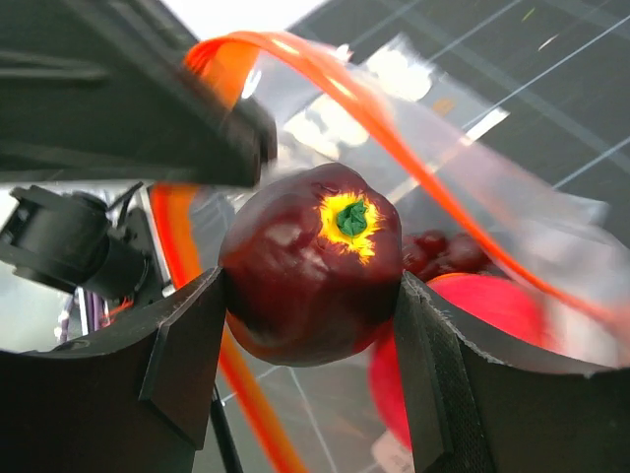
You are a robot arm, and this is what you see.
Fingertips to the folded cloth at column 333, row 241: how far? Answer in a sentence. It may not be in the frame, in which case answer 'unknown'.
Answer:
unknown
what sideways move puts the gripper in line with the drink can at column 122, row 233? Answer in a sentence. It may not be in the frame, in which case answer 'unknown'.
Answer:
unknown
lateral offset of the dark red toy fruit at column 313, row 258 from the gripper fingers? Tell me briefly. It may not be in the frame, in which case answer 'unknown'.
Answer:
Looks like 2 mm right.
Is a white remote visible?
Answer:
no
